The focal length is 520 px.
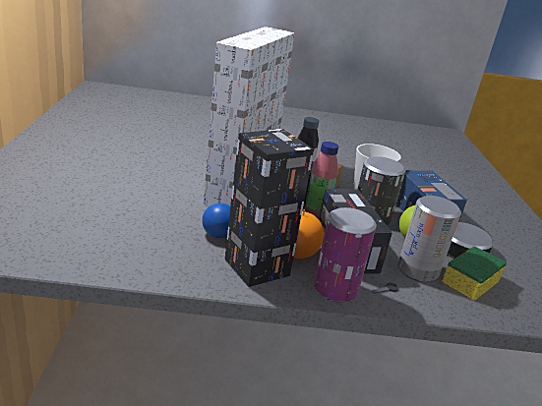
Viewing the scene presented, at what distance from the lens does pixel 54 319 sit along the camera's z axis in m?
1.466

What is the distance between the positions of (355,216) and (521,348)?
12.06 inches

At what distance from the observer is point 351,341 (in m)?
1.700

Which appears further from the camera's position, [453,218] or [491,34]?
[491,34]

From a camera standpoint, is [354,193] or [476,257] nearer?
[476,257]

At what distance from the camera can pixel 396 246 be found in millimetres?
901

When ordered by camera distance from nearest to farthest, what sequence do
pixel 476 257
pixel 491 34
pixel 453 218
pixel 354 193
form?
1. pixel 453 218
2. pixel 476 257
3. pixel 354 193
4. pixel 491 34

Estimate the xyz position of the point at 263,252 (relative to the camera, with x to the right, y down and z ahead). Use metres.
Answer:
(-0.011, 0.068, 0.725)

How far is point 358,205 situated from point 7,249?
1.750 feet

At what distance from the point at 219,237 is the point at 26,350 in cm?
75.5

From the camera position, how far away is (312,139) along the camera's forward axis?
102.6 centimetres

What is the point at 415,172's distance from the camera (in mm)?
1025

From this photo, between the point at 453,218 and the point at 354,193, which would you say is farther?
the point at 354,193

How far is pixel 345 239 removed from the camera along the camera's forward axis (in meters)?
0.689

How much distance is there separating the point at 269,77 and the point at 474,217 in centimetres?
49.5

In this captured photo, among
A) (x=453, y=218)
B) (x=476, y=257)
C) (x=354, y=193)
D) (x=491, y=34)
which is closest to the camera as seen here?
(x=453, y=218)

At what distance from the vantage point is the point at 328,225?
70.8 centimetres

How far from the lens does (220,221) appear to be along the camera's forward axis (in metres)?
0.812

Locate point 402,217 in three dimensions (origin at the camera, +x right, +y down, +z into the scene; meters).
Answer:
(0.227, 0.025, 0.904)

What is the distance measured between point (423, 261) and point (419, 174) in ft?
0.897

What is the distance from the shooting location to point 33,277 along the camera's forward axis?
0.698 m

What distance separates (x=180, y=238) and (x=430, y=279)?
39.6 cm

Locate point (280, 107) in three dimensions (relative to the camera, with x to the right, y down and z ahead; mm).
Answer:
(19, -183, 1006)
